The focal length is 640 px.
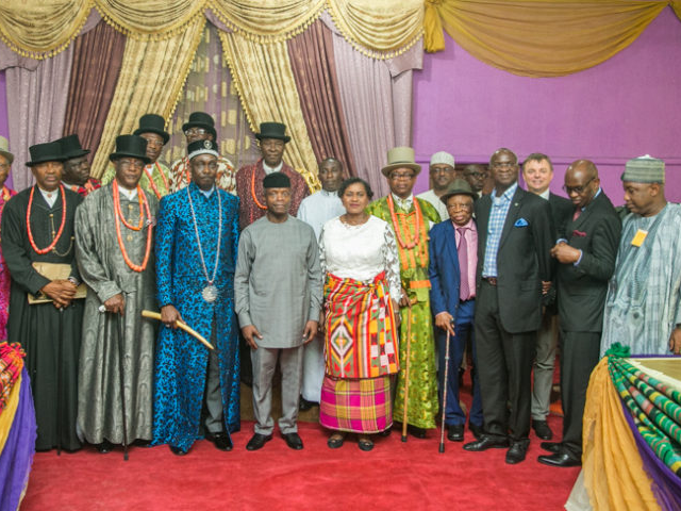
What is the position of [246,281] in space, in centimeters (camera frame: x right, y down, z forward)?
(-61, 17, 412)

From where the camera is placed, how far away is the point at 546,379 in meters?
4.64

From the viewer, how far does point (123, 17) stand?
6.17 metres

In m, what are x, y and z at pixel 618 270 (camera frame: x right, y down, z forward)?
(1.57, 0.09, 3.70)

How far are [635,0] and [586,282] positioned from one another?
4.47m

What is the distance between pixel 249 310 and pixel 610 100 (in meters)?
4.91

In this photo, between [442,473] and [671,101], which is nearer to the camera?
[442,473]

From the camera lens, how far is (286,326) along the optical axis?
403cm

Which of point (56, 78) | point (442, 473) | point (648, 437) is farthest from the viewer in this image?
point (56, 78)

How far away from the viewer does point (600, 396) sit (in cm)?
292

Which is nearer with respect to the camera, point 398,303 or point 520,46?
point 398,303

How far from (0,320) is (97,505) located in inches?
66.7

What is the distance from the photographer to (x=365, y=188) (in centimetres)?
418

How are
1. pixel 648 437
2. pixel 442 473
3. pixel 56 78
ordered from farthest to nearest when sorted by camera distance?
pixel 56 78 > pixel 442 473 > pixel 648 437

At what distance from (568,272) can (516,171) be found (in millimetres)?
756

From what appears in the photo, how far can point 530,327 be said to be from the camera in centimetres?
396

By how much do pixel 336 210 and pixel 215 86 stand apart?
2.47m

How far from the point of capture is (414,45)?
6.45 metres

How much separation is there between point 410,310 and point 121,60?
13.0 ft

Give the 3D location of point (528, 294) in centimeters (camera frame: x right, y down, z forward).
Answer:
(114, 24, 395)

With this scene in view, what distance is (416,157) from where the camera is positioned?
22.2 feet

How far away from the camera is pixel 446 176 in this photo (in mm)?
5454

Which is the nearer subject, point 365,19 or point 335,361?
point 335,361
